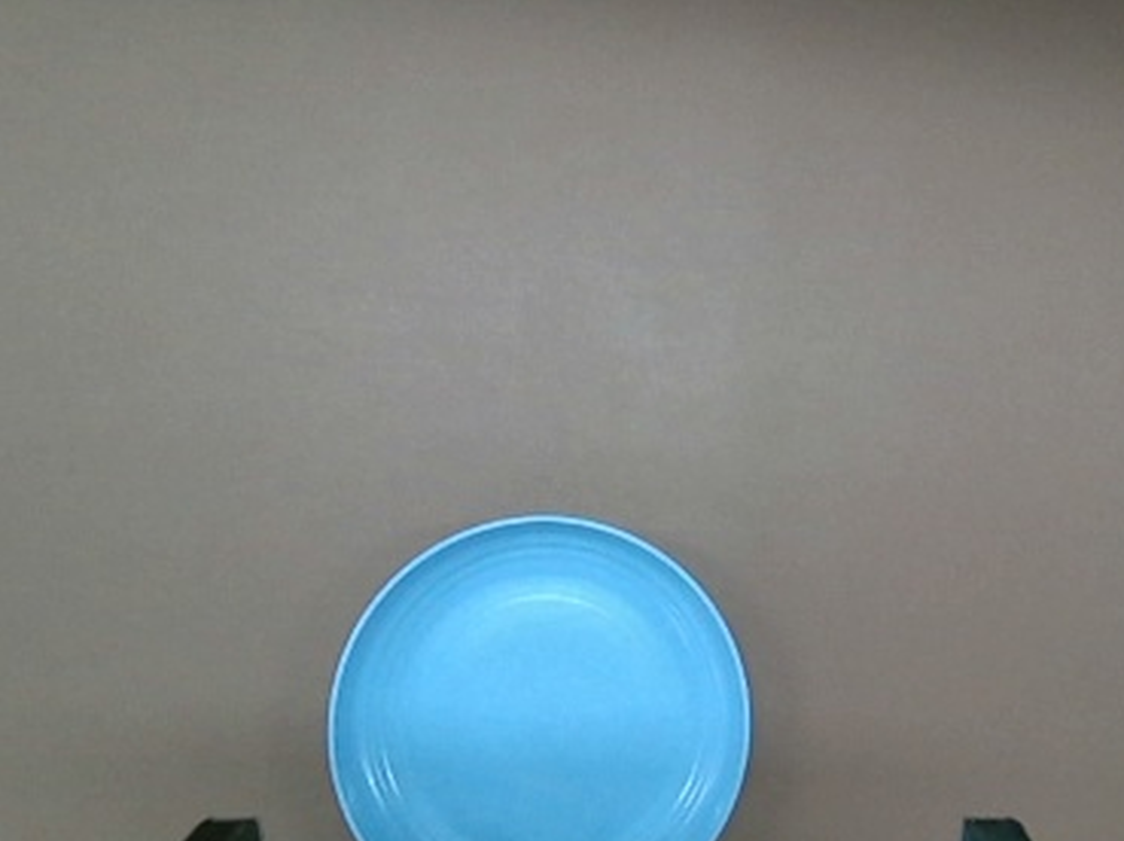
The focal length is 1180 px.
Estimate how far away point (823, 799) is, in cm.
59.0
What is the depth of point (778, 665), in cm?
59.3
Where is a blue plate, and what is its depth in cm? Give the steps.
Pixel: (540, 687)
Opposite edges: (330, 728), (747, 728)
Apparent size = 747 - 330 = 417 px
Actual size ~ 19.7 cm
Distance = focal length * actual size / apparent size = 1180 * 19.7 / 417 = 55.7 cm
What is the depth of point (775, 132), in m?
0.615
